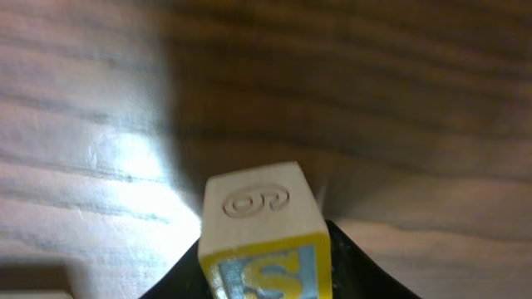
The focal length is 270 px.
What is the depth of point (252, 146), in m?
0.083
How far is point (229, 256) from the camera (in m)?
0.064
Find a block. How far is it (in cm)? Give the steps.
Location: (264, 248)
Edges: (201, 234), (327, 229)
Size in the image = sqrt((327 - 201)**2 + (234 - 229)**2) = 126 px
Physical size ~ 3.1 cm
Distance = focal length * physical size / size in the image = 270 * 3.1 / 126 = 6.6 cm
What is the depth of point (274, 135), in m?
0.083
